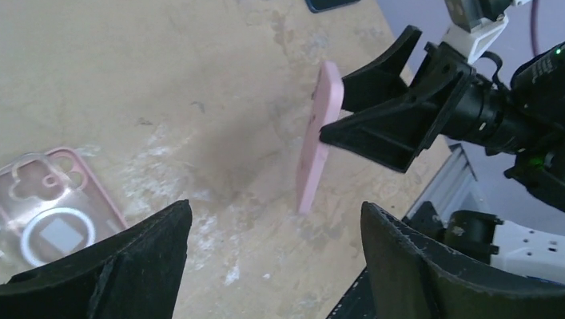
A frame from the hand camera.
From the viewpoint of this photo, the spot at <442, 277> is 3 in away.
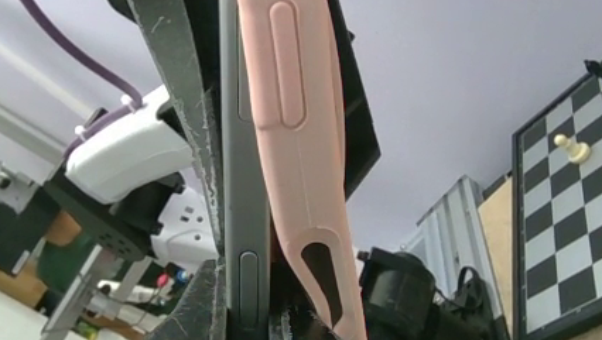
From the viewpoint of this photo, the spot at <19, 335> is 112 in away.
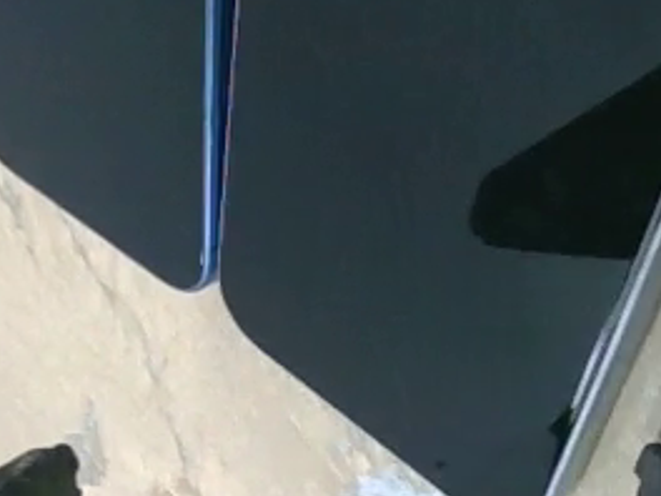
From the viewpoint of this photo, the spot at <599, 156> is 5 in away.
